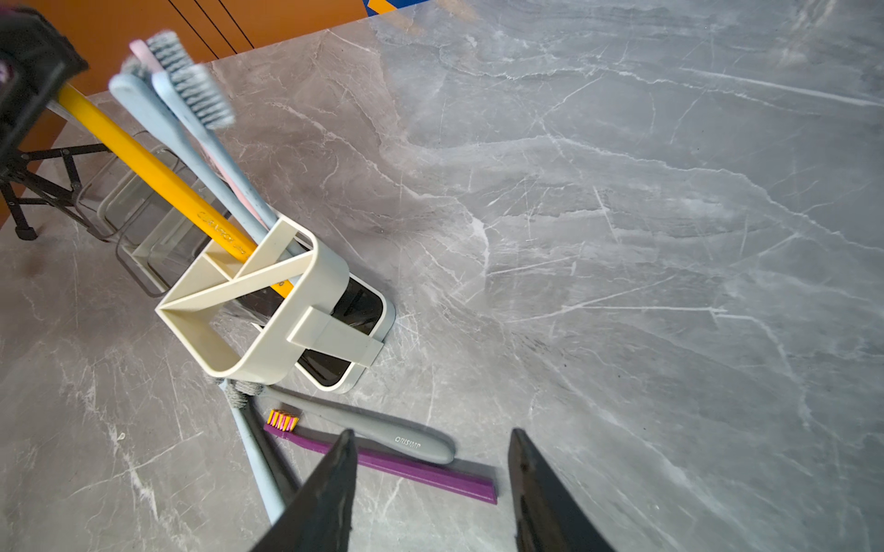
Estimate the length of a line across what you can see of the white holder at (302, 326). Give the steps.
Real size ≈ 12.9 cm
Edge pixels: (200, 254), (354, 382)
Size in pixels = √((354 − 200)² + (382 − 254)²) = 200 px
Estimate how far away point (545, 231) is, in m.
0.254
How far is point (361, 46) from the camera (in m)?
0.413
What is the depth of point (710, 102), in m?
0.261
